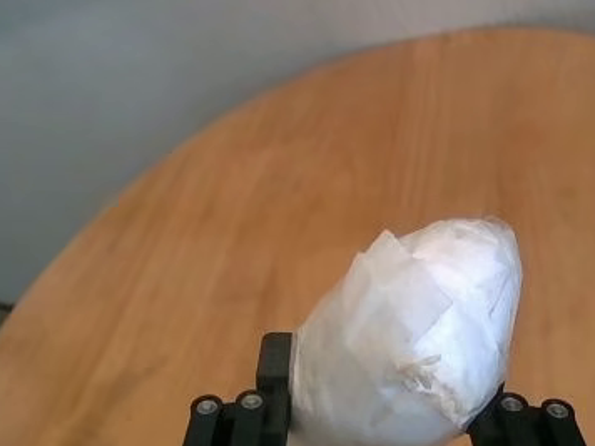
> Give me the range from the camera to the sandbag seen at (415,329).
12.4 cm
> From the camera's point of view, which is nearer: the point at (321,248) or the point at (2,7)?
The point at (321,248)
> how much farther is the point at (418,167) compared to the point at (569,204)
9.1 cm
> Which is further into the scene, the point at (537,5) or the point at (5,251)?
The point at (5,251)
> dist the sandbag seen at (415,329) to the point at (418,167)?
33.9 cm
